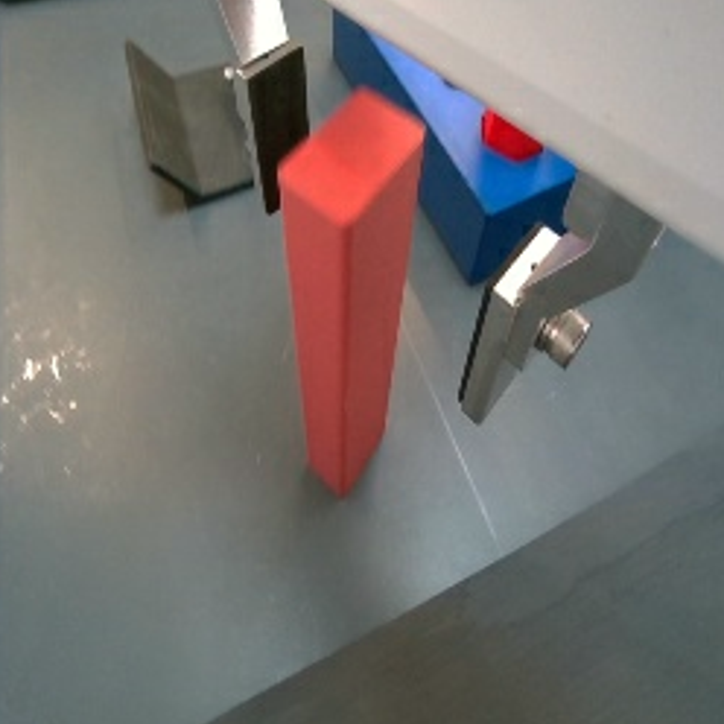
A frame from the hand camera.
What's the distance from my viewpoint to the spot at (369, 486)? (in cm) It's roughly 24.9 centimetres from the lens.
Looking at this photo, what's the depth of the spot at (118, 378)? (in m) Looks like 0.270 metres.
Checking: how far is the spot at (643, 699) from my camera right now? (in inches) I'd estimate 5.8 inches.
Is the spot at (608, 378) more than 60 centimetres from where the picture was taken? no
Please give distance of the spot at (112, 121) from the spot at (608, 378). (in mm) I get 402 millimetres.
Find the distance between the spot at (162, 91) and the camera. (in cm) Its depth is about 35.6 centimetres.
